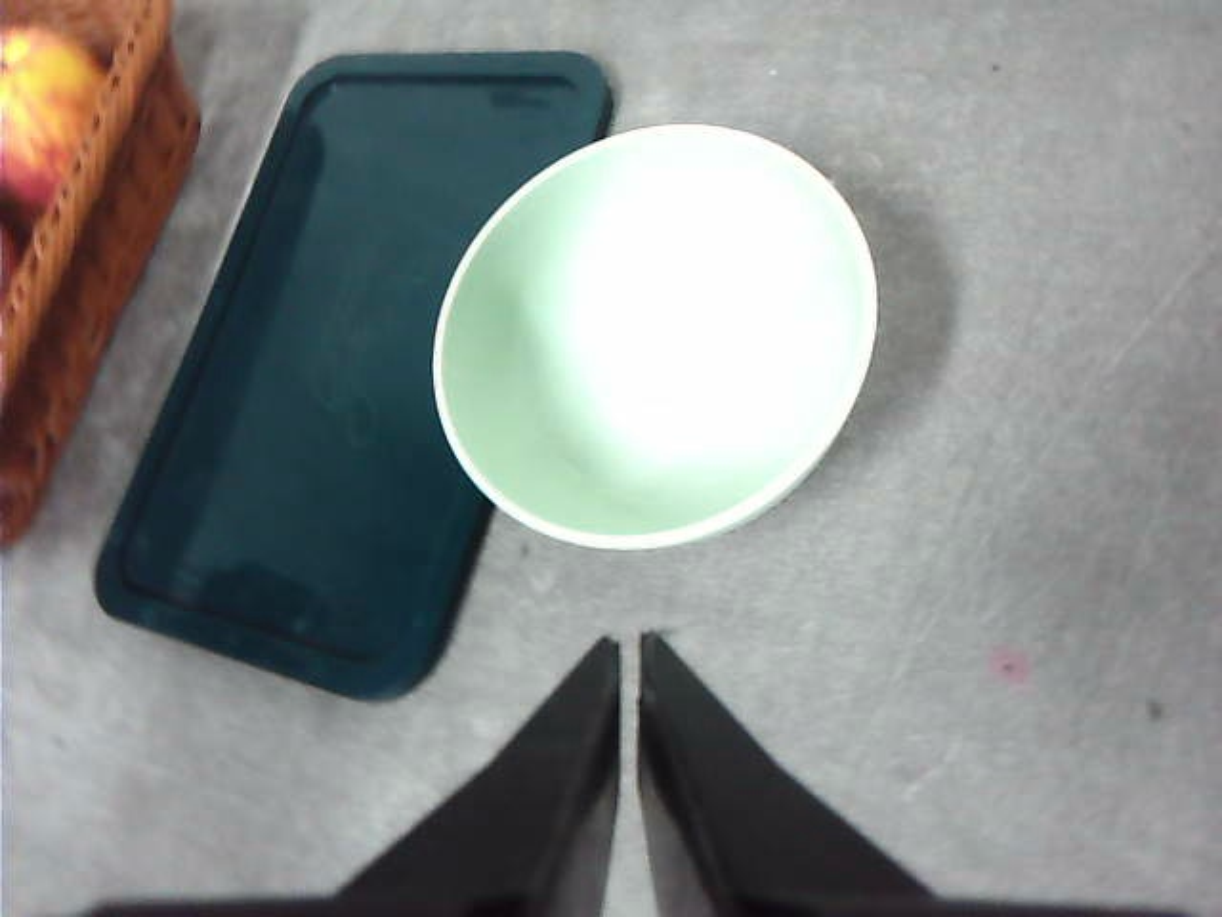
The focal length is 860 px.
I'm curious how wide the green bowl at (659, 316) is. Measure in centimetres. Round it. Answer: Approximately 14 centimetres
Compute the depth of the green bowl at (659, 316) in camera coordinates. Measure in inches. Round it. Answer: Approximately 13 inches
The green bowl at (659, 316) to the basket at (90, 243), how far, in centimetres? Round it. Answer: Approximately 25 centimetres
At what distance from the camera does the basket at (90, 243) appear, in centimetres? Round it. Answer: Approximately 37 centimetres
